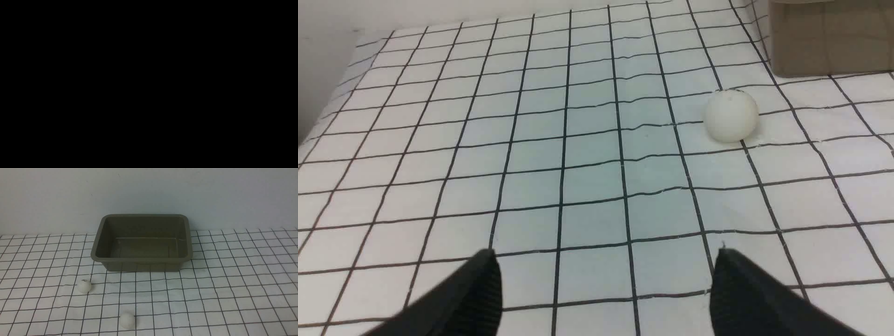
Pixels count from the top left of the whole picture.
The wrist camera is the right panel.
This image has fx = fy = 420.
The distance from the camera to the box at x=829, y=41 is 343 mm.
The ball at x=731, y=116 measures 40 mm across.
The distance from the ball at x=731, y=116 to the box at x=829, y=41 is 114 mm.
